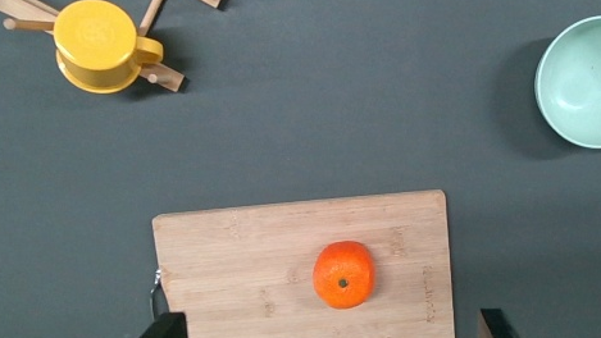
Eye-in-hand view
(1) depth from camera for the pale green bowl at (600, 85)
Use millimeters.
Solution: 550 mm.
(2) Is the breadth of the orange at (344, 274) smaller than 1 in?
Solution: No.
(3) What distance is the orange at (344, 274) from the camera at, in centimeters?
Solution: 51.5 cm.
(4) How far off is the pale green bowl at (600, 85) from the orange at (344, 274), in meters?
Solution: 0.350 m.
